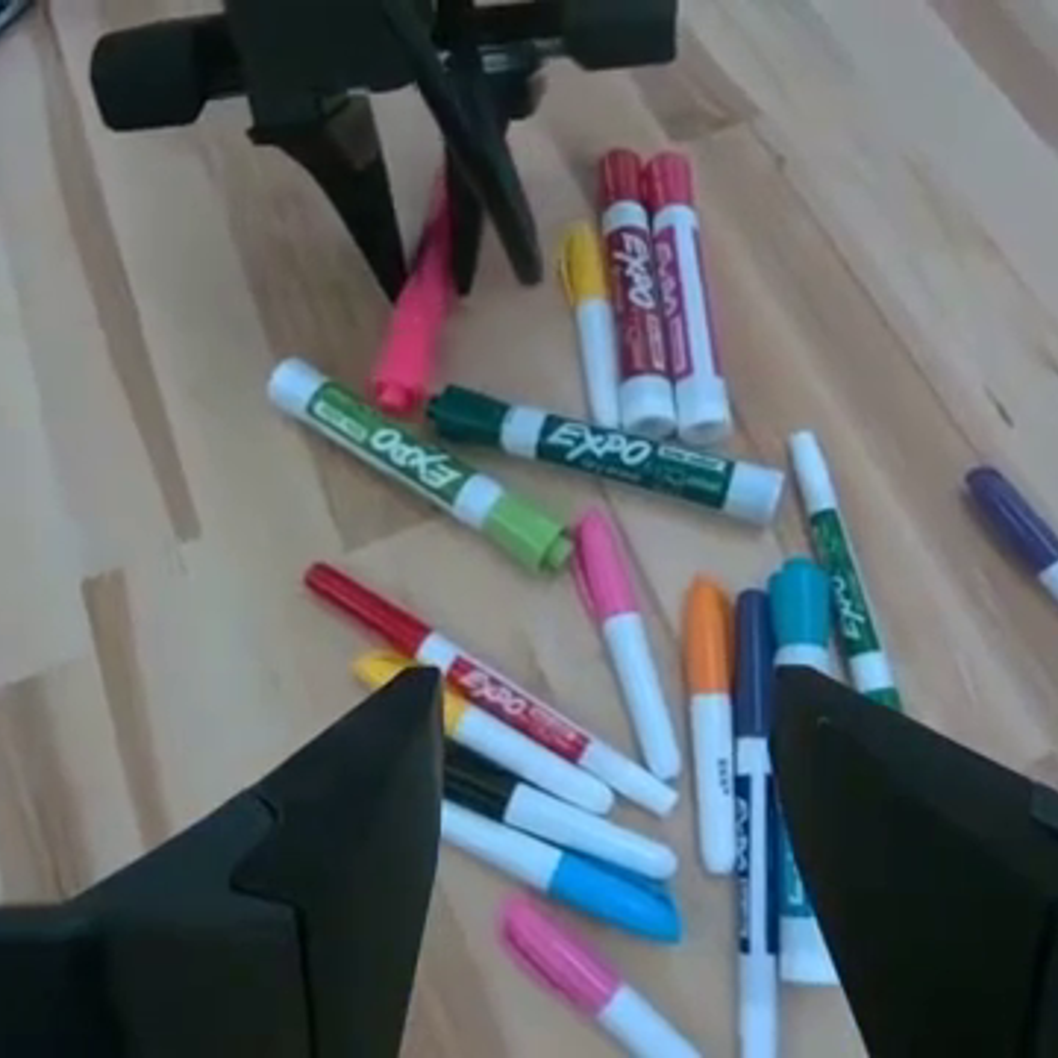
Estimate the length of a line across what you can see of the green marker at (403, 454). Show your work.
Real size ≈ 12.4 cm
Endpoints: (273, 371), (568, 560)
Size in pixels = √((568 − 273)² + (560 − 371)²) = 350 px
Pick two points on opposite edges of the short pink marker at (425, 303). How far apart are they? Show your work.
Real size ≈ 7.0 cm
Endpoints: (389, 411), (452, 228)
Size in pixels = √((452 − 389)² + (411 − 228)²) = 194 px
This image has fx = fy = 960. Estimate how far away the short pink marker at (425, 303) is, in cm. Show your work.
Distance = focal length × real size ÷ size in pixels = 960 × 7.0 ÷ 194 = 34.6 cm
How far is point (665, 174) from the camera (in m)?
0.360
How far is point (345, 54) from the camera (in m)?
0.252
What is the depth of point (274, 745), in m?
0.300
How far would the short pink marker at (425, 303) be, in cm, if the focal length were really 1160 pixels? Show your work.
Distance = focal length × real size ÷ size in pixels = 1160 × 7.0 ÷ 194 = 41.9 cm
